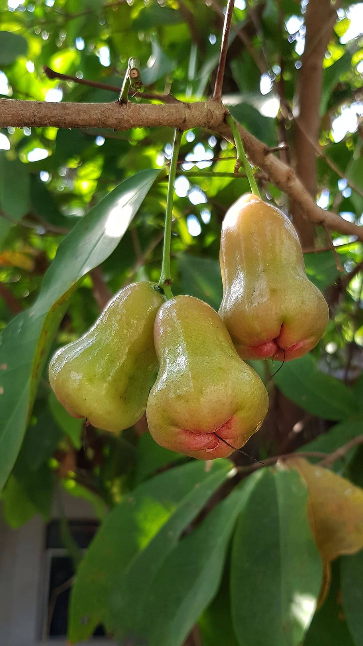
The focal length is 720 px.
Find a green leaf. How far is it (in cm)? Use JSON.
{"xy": [137, 549], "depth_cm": 37.4}
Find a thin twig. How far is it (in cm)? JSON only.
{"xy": [107, 86], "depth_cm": 23.9}
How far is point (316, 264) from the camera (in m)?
0.37
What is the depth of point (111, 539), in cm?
37.5
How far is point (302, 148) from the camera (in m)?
0.44
